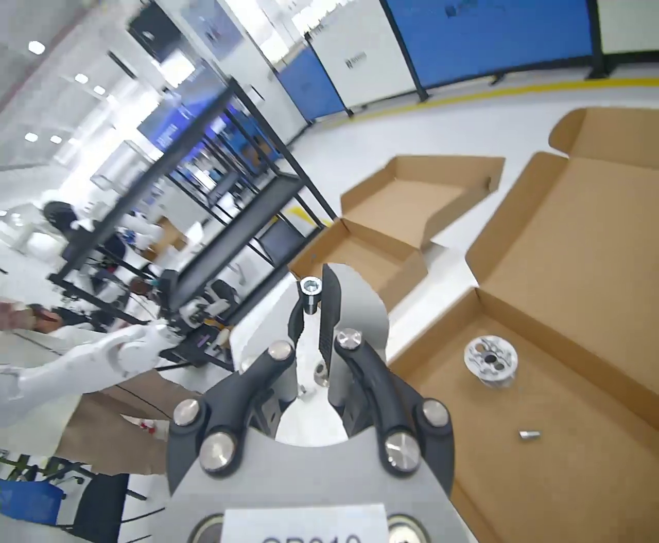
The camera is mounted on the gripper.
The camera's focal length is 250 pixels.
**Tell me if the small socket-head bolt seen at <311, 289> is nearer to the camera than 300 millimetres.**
Yes.

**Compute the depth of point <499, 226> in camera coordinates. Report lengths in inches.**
12.8

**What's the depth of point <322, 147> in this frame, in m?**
3.244

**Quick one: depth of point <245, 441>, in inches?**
2.4

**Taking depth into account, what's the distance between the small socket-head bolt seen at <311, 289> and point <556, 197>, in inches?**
13.6

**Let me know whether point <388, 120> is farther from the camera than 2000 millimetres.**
Yes.

